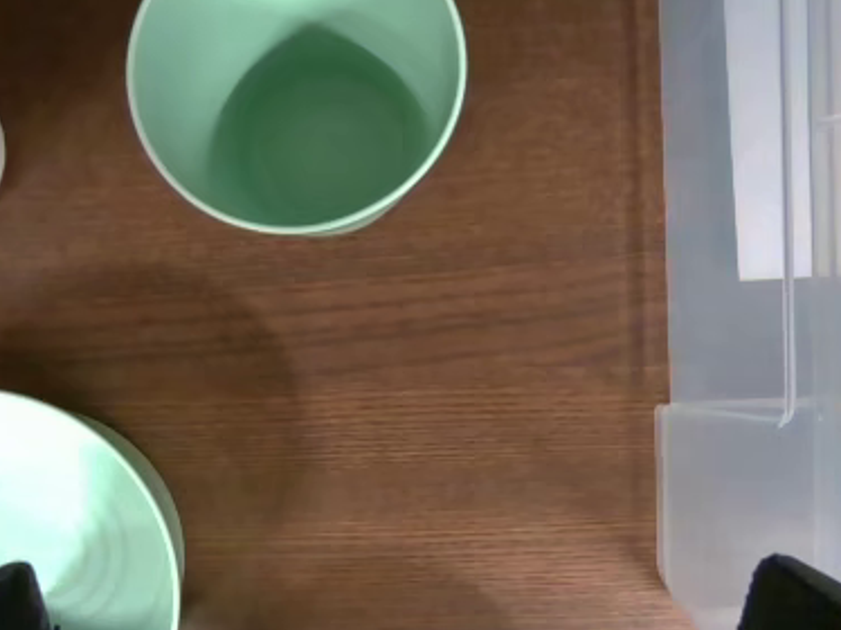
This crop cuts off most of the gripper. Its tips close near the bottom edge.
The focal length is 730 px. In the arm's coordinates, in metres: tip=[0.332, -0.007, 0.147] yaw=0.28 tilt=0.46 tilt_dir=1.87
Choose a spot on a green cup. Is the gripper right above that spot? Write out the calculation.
Green cup: pixel (295, 48)
Spot straight below the gripper: (405, 442)
Gap right in the picture ≈ -0.035 m
Gap up in the picture ≈ 0.127 m
Picture right, in the arm's axes = (cos(yaw), sin(yaw)) = (cos(0.28), sin(0.28)) = (0.961, 0.276)
Picture up, in the arm's axes = (-sin(yaw), cos(yaw)) = (-0.276, 0.961)
Move = gap right · picture right + gap up · picture up = -0.035 · (0.961, 0.276) + 0.127 · (-0.276, 0.961) = (-0.069, 0.112) m
New position = tip + move = (0.332, -0.007) + (-0.069, 0.112) = (0.263, 0.105) m
Distance to move = √((-0.069)² + 0.112²) = 0.132 m
Lined up (within 0.02 m)? 0.132 ≥ 0.02, so no
